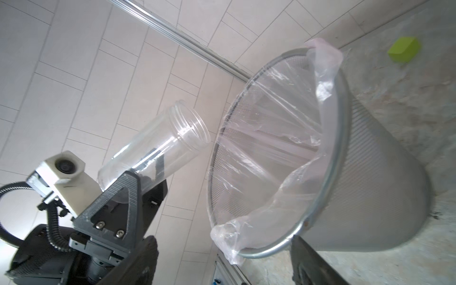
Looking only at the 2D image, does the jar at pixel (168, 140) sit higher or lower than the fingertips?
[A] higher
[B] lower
A
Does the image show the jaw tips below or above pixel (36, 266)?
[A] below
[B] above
B
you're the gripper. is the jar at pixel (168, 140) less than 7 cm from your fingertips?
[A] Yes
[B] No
B
